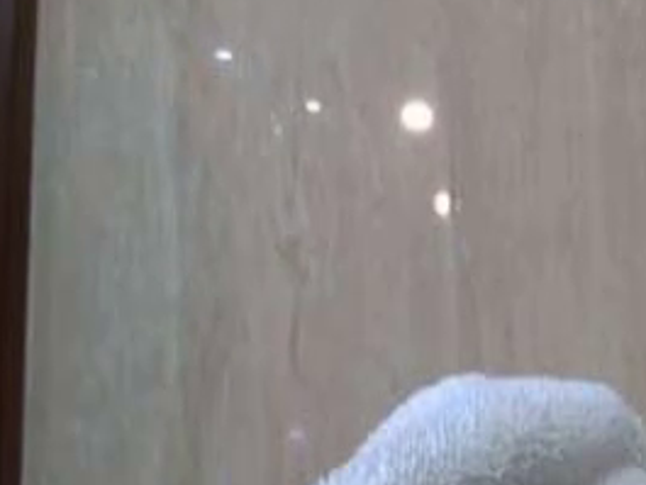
Of pixel x=459, y=461 and pixel x=571, y=213, which sits deeper in the scene? Tell me briefly.
That's pixel x=571, y=213.
Of pixel x=515, y=330 and pixel x=62, y=3, which sits deeper in the scene? Tell me briefly.
That's pixel x=62, y=3.
Pixel x=110, y=71 is how far from the camera? (Unit: cm) Tell me briefly.
That's 48.9 cm.
What distance separates pixel x=142, y=74 from the camera? (Unit: cm) Tell me briefly.
It's 48.4 cm away.
Pixel x=435, y=84: more than 27 cm from the lens or not?
Yes
Tell me the distance between pixel x=435, y=84 and pixel x=515, y=330. (Unit: cm) Tell me briefly.
~11.3 cm
